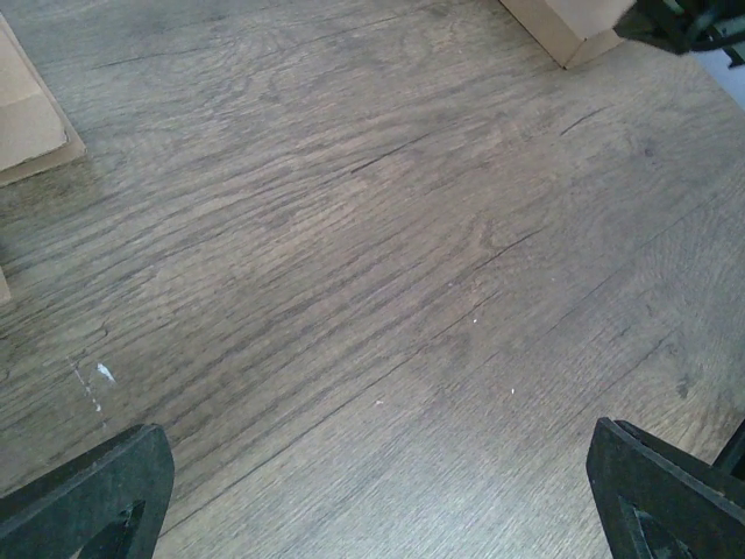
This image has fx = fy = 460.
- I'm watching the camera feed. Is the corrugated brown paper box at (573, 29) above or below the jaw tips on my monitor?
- Above.
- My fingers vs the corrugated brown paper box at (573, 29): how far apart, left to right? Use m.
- Right: 0.167 m.
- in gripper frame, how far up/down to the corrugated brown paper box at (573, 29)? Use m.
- Up: 0.106 m.
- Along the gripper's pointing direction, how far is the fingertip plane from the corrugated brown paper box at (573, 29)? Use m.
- 0.369 m.
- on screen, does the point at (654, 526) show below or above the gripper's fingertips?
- Below.
